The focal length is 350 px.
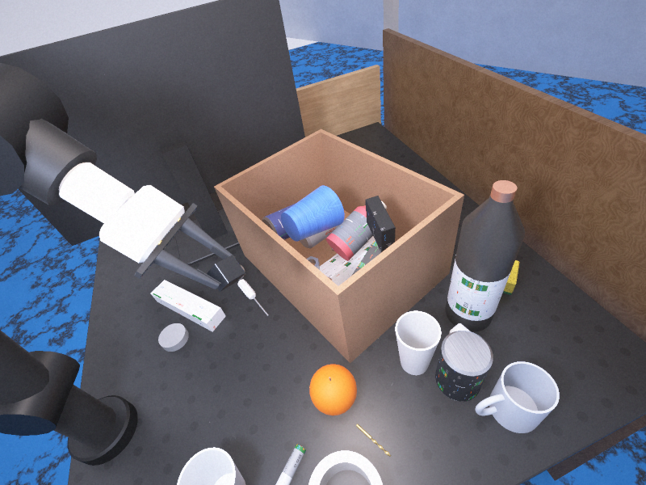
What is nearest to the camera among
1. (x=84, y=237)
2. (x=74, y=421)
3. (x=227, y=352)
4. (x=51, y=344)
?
(x=74, y=421)

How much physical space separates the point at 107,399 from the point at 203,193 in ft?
1.543

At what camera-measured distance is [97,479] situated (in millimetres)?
573

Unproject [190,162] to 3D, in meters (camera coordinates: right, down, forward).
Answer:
(-0.300, -0.181, 0.784)

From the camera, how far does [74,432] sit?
21.14 inches

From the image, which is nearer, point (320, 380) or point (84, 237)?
point (320, 380)

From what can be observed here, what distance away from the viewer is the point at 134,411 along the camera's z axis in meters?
0.631

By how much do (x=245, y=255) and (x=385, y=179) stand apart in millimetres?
393

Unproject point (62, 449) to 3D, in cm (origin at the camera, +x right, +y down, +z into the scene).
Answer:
(-103.9, 82.3, 137.7)

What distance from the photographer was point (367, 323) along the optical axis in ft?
2.007

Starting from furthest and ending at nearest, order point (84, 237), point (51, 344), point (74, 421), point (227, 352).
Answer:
point (51, 344), point (84, 237), point (227, 352), point (74, 421)

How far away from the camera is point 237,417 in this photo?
2.006 feet

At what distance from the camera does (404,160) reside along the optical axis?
1.089 metres

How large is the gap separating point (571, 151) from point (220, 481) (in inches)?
32.93

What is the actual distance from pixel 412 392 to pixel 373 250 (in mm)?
273

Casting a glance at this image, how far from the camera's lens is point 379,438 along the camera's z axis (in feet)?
1.829

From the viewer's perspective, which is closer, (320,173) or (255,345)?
(255,345)

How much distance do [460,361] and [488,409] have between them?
10.3 cm

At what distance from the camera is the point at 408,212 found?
0.742m

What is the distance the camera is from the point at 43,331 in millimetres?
1809

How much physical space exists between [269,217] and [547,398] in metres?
0.589

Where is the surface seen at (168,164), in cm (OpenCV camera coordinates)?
(-34.2, -17.2, 76.4)
